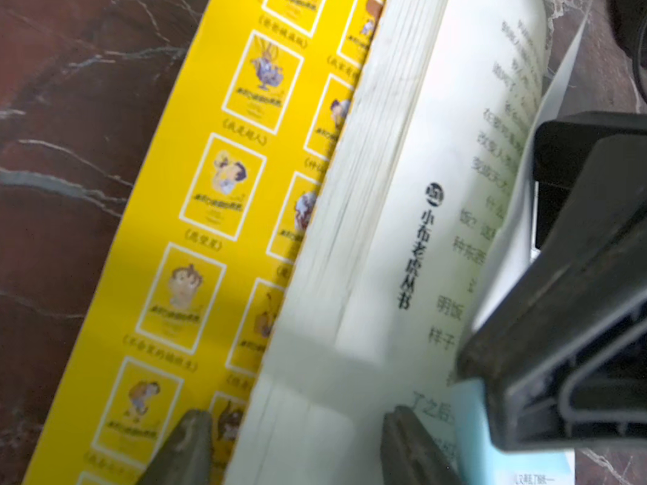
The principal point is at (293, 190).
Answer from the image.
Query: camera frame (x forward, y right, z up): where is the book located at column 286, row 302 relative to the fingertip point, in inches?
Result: [0.2, -0.1, 1.0]
